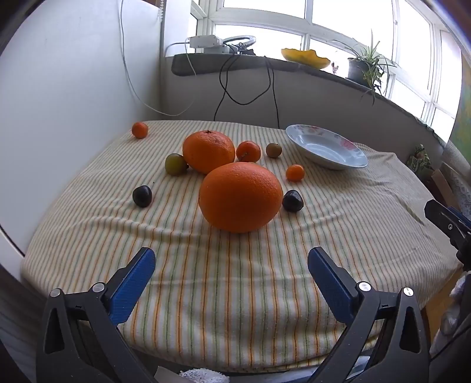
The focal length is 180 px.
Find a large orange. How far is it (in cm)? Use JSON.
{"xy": [241, 196], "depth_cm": 13.9}
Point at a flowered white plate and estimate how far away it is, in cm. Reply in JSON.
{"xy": [326, 148], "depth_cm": 34.6}
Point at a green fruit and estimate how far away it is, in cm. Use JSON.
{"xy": [175, 165], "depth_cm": 23.6}
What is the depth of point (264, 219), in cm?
15.3
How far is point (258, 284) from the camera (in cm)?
13.3
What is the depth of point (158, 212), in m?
0.186
